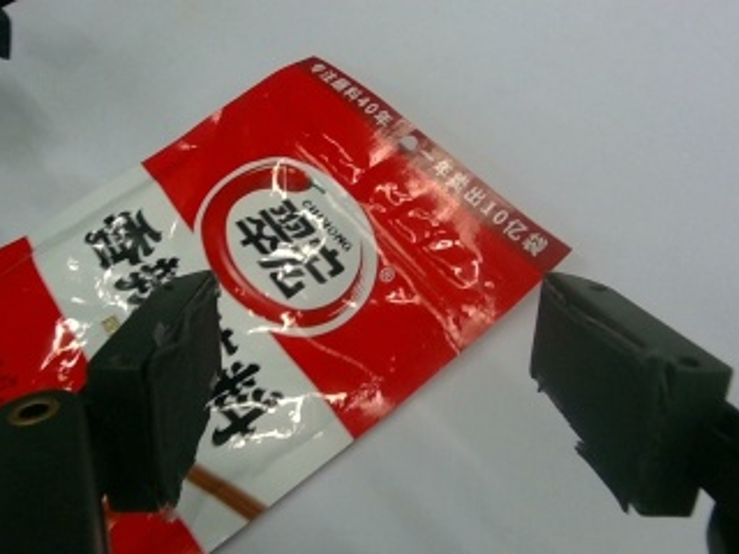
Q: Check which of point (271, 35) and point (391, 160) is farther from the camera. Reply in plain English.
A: Ranking point (271, 35) and point (391, 160) by depth, the farther comes out as point (271, 35).
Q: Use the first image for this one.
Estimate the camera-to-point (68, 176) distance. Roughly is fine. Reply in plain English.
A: Along the camera's viewing axis, point (68, 176) is 23 cm out.
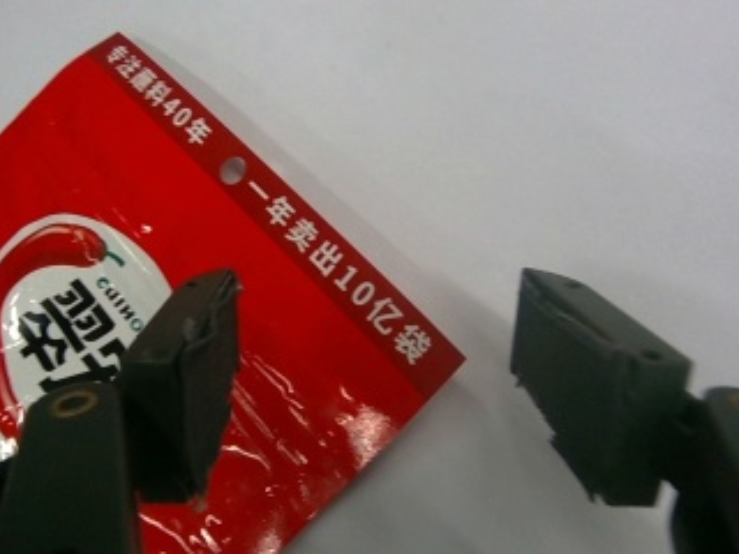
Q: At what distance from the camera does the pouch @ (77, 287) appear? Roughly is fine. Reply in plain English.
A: Looking through the camera, the pouch @ (77, 287) is about 14 cm away.
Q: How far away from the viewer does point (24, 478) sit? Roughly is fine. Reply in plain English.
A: From where the picture was taken, point (24, 478) is about 5 cm away.
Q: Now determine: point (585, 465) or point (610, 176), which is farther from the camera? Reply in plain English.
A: Of point (585, 465) and point (610, 176), the more remote from the camera is point (610, 176).
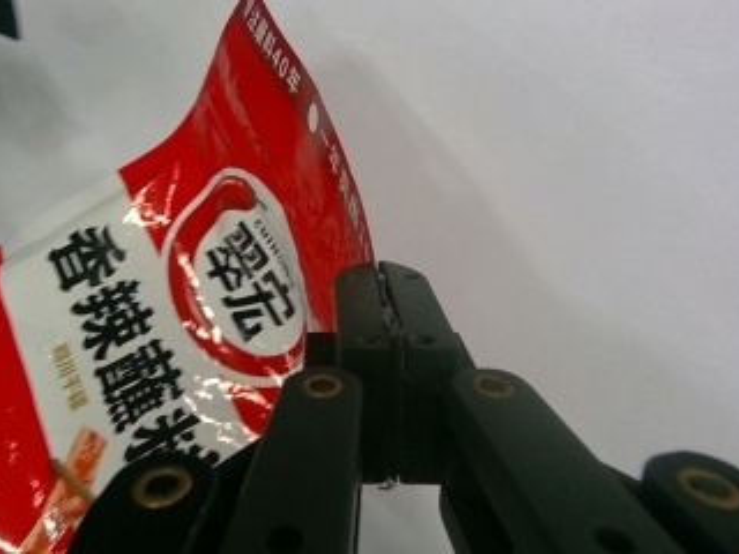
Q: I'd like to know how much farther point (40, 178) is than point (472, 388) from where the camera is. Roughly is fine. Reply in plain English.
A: With point (472, 388) set to zero depth, point (40, 178) sits at 14 cm.
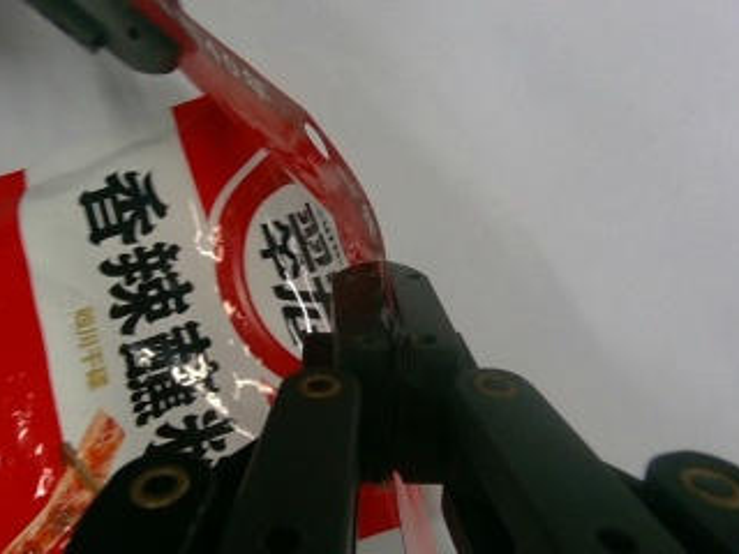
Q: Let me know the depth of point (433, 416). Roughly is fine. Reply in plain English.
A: From the lens, point (433, 416) is about 8 cm away.
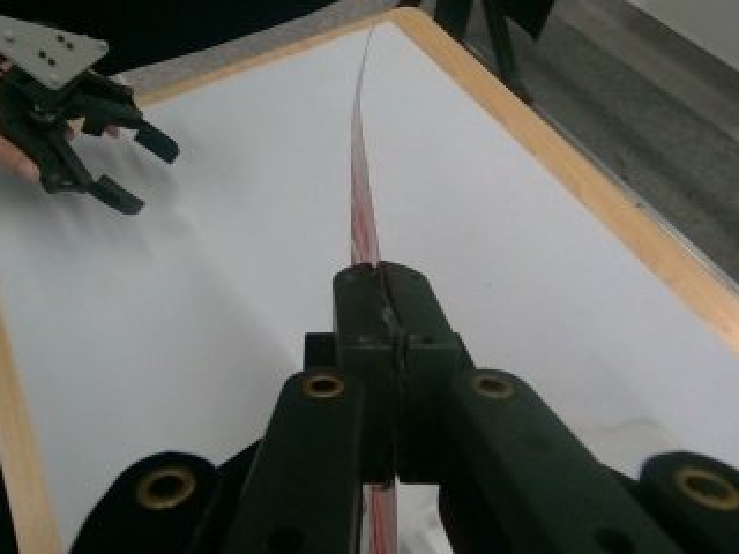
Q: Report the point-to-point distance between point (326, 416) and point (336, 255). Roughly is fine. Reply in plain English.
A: The distance separating point (326, 416) and point (336, 255) is roughly 38 cm.
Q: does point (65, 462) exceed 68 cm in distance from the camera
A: No.
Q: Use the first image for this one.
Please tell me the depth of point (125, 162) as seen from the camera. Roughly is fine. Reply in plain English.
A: Point (125, 162) sits 23 cm from the camera.
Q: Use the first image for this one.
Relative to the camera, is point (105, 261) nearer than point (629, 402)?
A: No.
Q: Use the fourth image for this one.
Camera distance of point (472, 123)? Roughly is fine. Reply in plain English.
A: In camera coordinates, point (472, 123) has a depth of 17 cm.
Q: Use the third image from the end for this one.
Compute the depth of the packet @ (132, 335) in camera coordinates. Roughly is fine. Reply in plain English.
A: The range from the camera to the packet @ (132, 335) is 18 cm.
